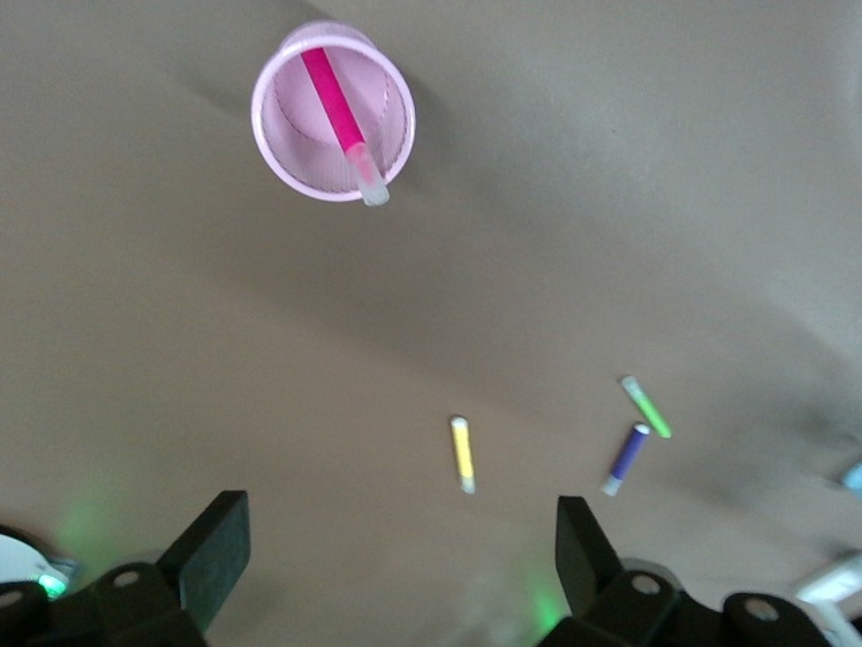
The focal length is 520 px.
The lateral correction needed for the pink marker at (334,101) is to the left.
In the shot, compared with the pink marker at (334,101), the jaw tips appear lower.
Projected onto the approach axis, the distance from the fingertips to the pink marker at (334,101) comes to 16.9 centimeters.
